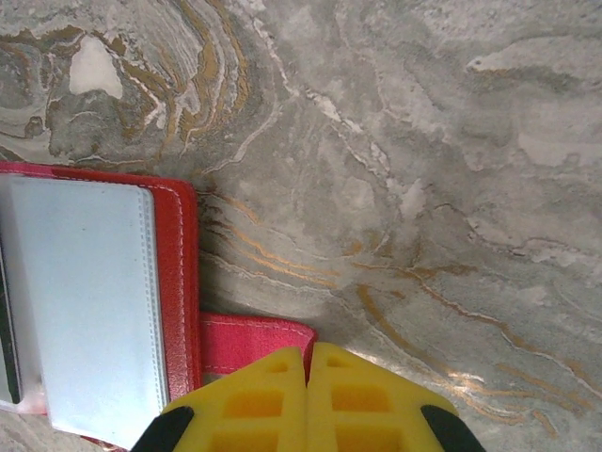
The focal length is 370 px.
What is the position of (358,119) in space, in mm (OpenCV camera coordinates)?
(14, -27, 92)

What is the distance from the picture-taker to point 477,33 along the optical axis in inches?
3.17

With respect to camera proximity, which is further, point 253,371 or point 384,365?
point 384,365

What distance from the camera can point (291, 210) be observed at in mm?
103

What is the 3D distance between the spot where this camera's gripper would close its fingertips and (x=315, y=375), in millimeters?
19

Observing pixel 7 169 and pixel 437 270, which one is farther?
pixel 7 169

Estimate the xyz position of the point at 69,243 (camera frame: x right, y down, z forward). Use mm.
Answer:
(-72, 5, 113)

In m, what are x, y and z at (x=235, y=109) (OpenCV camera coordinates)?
(-0.019, -0.032, 0.102)

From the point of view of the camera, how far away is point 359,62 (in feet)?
0.294

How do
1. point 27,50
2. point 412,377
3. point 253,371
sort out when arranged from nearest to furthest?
1. point 253,371
2. point 412,377
3. point 27,50

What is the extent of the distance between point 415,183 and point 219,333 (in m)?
0.073

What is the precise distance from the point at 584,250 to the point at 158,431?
0.308 feet

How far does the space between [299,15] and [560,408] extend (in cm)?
11.7

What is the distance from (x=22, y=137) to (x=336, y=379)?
0.136m

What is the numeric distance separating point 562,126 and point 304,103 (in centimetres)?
5.9

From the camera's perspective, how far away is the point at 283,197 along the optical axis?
103 mm

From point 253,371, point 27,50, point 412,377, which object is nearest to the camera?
point 253,371

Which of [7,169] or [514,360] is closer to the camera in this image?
[514,360]

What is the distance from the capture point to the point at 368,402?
2.85 inches

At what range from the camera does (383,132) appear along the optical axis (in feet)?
0.298

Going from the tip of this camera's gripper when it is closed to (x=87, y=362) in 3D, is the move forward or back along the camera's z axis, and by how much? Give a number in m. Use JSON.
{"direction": "forward", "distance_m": 0.029}

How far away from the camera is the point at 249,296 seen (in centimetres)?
11.2

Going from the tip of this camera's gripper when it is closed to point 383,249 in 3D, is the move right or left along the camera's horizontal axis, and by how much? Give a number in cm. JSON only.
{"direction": "right", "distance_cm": 2.0}

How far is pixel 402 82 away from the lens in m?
0.087

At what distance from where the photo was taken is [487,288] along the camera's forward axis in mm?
90

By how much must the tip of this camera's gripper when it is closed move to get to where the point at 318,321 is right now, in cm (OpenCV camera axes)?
(0.4, -0.8, 1.3)
